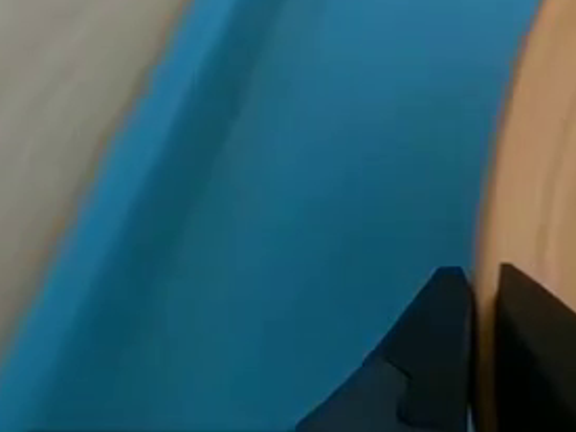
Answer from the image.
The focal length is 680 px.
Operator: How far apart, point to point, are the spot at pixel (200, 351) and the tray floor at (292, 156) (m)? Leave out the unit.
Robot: 0.054
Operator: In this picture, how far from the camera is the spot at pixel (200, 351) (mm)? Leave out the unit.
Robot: 158
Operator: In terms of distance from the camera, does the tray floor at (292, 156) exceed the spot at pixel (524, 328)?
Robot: yes
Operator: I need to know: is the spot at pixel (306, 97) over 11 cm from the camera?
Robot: yes
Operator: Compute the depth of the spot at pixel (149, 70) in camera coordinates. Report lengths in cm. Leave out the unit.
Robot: 17.1
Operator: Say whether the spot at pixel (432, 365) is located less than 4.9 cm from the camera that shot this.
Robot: no
